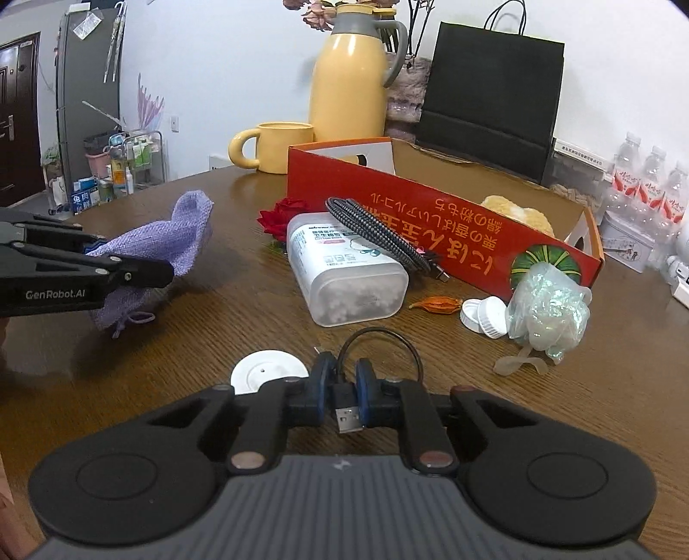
Q1. Please report the distance between the lens and the point at (304, 56). Report lengths in millimetres.
A1. 765

Q2. In this picture, how far from the camera is the point at (534, 390) in millimetres?
A2. 173

Q3. From this vantage point, how far off is the point at (399, 389) in millimetres?
A3. 90

Q4. Relative to the camera, is the point at (125, 404) nearer than the point at (553, 327)? True or false?
A4. true

Q5. What is the distance between the camera and the point at (390, 300) in millimetres?
A5. 211

